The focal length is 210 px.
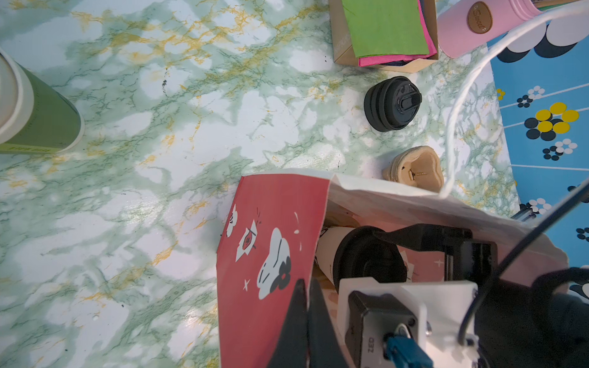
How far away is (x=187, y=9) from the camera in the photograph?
290 mm

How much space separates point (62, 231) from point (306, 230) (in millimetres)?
311

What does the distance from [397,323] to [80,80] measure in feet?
1.28

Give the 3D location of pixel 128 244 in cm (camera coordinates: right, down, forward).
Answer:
(-20.5, 6.9, 27.9)

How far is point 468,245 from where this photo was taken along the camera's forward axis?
0.15m

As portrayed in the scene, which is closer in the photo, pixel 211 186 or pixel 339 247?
pixel 339 247

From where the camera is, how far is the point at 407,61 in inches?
14.96

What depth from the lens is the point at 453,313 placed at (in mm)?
141

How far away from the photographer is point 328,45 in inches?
14.34

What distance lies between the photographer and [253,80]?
323 millimetres

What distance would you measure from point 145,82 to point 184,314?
291mm

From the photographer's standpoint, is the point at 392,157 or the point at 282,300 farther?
the point at 392,157

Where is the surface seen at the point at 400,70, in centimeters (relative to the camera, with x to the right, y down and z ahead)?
(22.2, -22.1, 41.2)

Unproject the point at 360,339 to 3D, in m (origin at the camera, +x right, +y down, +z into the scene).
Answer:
(0.036, 0.078, 0.117)

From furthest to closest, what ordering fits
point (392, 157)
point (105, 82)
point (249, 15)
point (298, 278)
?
point (392, 157)
point (249, 15)
point (105, 82)
point (298, 278)

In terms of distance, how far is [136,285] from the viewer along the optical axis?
11.15 inches

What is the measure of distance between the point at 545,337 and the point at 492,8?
520 millimetres

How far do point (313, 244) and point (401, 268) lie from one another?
0.19 m

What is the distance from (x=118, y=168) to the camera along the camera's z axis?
27.3 centimetres

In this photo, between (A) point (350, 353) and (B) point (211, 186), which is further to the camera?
(B) point (211, 186)

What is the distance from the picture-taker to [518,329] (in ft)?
0.41

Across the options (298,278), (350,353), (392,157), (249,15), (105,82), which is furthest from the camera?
(392,157)

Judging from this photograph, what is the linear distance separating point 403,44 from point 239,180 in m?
0.35
